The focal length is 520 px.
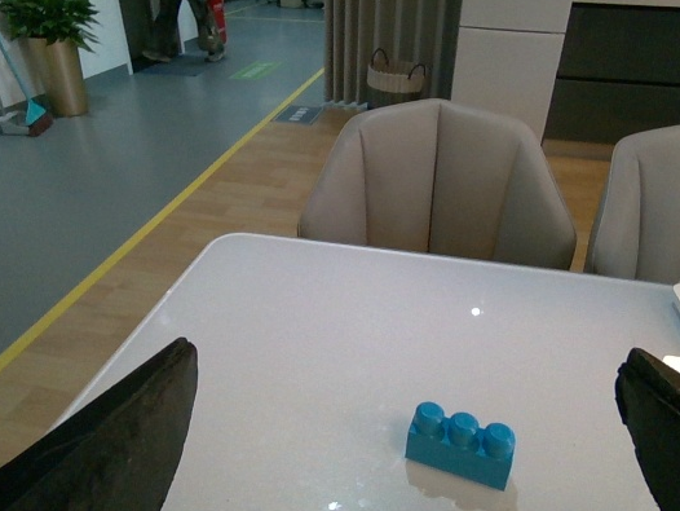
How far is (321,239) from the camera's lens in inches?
34.78

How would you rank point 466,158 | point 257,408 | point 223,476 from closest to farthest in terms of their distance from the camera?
1. point 223,476
2. point 257,408
3. point 466,158

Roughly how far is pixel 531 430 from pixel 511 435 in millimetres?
93

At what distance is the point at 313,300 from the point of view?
28.65 inches

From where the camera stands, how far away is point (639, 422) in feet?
0.291

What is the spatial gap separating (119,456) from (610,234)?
2.807 ft

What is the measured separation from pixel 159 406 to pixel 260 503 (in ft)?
1.371

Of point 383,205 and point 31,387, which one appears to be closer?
point 383,205

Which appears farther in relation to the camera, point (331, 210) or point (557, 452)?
point (331, 210)

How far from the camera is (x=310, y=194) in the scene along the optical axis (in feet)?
2.913

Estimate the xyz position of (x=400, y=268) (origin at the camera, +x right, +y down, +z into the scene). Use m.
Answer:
(0.095, 0.020, 0.814)

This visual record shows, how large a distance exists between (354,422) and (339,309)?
20.4 cm

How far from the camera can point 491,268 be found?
814 mm

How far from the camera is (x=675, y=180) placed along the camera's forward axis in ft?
2.503

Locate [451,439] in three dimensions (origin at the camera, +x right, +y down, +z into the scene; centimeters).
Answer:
(9.9, 16.2, 45.1)

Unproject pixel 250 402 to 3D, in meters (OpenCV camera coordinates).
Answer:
(-0.096, 0.158, 0.556)

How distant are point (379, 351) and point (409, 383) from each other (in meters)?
0.065

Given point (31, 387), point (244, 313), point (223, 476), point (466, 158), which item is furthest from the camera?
point (31, 387)

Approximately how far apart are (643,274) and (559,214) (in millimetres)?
175

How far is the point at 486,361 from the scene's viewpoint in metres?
0.612

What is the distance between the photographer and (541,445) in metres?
0.500

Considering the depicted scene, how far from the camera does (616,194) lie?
2.573ft

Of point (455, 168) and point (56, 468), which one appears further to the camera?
point (455, 168)
